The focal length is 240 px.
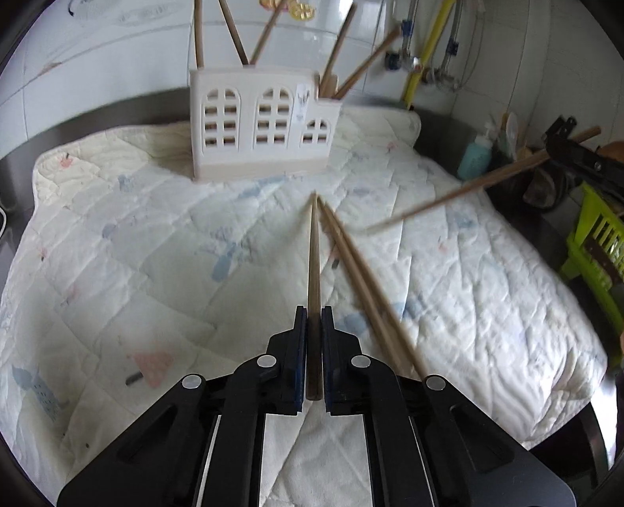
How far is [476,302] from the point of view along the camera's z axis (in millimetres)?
197

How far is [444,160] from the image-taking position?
56.5 centimetres

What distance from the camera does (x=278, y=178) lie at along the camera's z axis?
0.303m

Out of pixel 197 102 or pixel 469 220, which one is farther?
pixel 469 220

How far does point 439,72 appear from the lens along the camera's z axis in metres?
0.383

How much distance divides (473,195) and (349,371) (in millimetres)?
439

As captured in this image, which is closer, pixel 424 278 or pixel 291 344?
pixel 291 344

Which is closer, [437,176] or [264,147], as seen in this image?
[264,147]

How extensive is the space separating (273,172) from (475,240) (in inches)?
11.24

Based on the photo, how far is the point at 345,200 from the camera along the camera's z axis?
11.33 inches

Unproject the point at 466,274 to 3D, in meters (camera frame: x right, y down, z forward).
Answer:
(0.166, 0.022, 0.224)

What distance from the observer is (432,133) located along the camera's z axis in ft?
1.717

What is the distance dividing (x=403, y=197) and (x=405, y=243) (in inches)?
4.30

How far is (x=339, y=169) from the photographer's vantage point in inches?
14.00

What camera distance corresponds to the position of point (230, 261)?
7.52 inches

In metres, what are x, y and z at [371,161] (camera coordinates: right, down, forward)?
(0.105, -0.164, 0.404)

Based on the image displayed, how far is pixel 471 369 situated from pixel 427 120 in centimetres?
56.8
